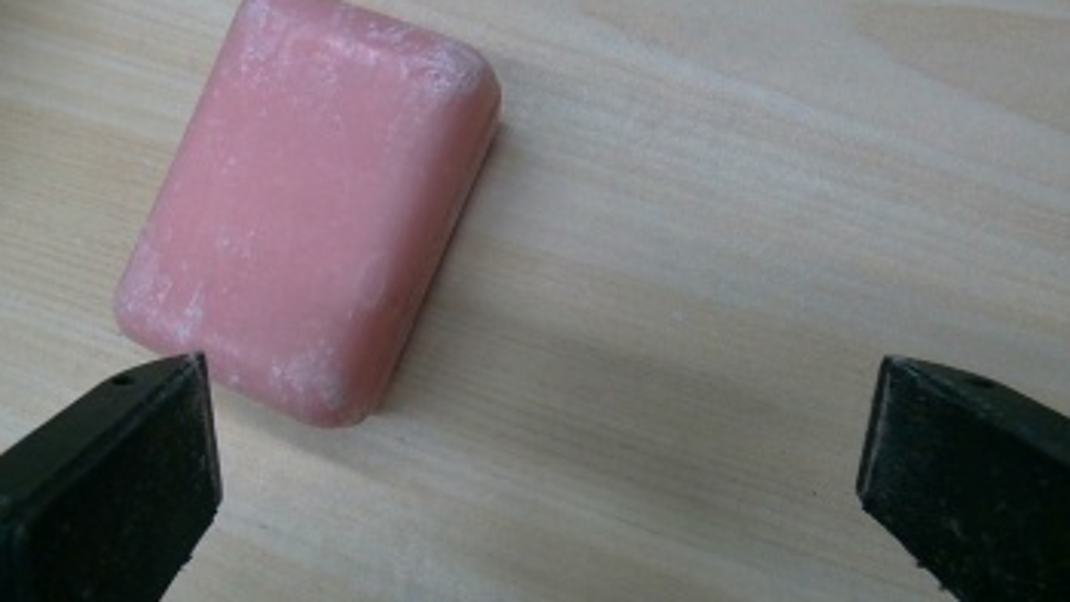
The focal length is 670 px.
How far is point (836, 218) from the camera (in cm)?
13.3
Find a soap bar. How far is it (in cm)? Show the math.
Position in the image: (328, 157)
Edge pixels: (231, 386), (389, 18)
Apparent size = sqrt((389 - 231)^2 + (386 - 18)^2) = 400 px
True size ≈ 7.4 cm
Distance = focal length * true size / apparent size = 670 * 7.4 / 400 = 12.4 cm
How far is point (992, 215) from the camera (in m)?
0.127
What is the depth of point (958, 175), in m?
0.129
